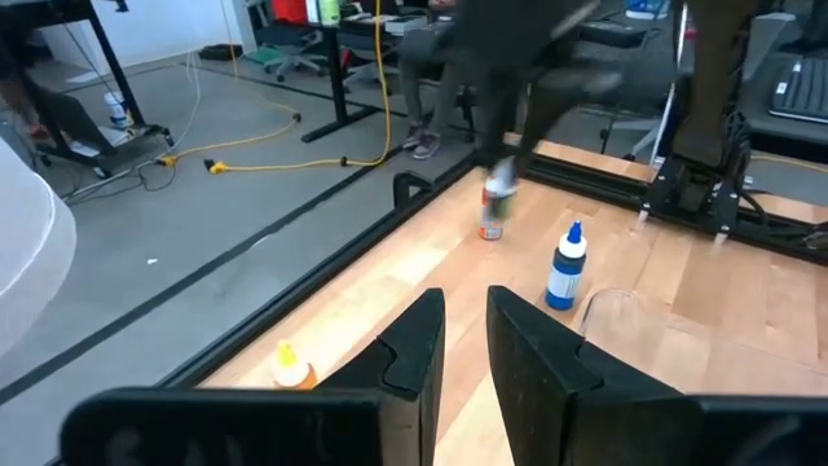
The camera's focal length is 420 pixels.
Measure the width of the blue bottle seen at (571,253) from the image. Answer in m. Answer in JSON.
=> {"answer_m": 0.035}
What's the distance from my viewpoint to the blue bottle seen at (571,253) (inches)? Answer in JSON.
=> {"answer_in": 18.9}
